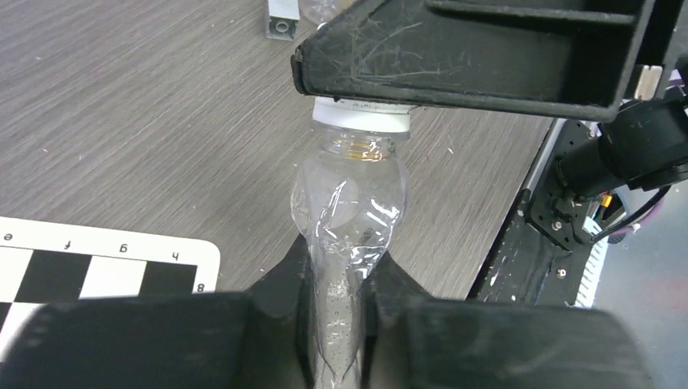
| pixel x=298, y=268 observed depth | 9.8cm |
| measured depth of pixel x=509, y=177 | 42.3cm |
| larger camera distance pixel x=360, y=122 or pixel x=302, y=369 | pixel x=360, y=122 |
